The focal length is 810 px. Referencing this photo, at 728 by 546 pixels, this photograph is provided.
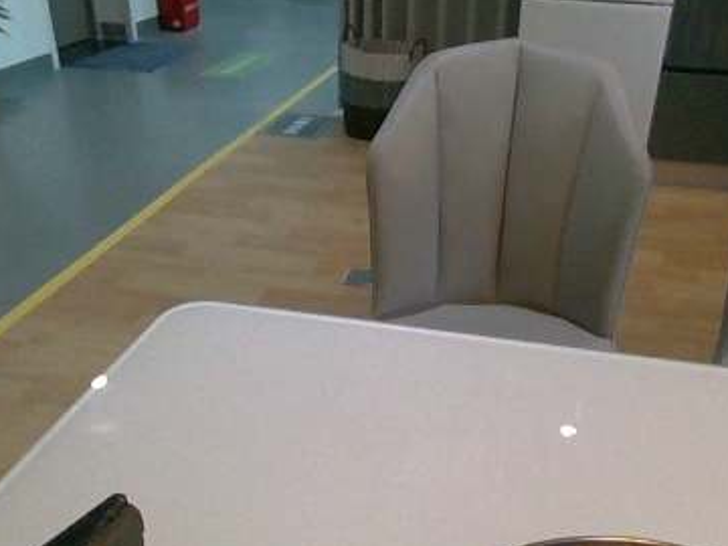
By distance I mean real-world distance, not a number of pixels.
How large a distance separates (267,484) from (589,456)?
10.69 inches

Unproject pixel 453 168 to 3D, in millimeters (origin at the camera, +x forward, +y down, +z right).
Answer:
(1480, -185, 163)

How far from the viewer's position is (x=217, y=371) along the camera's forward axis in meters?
0.80

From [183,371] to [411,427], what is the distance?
241 millimetres

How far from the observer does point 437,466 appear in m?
0.66

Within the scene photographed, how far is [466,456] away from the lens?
0.67 meters

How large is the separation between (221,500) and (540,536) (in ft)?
0.82

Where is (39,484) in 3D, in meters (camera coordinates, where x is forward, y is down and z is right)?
(0.644, 0.170, -0.262)

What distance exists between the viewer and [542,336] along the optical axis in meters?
1.45

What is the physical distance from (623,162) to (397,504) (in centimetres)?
89.3

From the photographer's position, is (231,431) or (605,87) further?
(605,87)

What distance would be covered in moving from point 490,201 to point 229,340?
780 millimetres

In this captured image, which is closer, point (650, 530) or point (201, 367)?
point (650, 530)

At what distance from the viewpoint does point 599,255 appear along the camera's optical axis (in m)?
1.39

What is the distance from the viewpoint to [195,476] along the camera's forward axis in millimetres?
653

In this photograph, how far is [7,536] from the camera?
58.8 centimetres

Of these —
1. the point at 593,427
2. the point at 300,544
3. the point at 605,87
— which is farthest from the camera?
the point at 605,87

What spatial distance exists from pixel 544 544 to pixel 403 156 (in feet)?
3.64

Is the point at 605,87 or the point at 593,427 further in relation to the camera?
the point at 605,87

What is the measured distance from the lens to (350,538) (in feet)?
1.92

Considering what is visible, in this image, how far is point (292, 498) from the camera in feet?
2.06

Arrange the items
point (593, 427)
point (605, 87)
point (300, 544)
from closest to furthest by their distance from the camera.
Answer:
point (300, 544)
point (593, 427)
point (605, 87)

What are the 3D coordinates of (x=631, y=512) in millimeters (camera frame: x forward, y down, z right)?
(607, 187, 209)
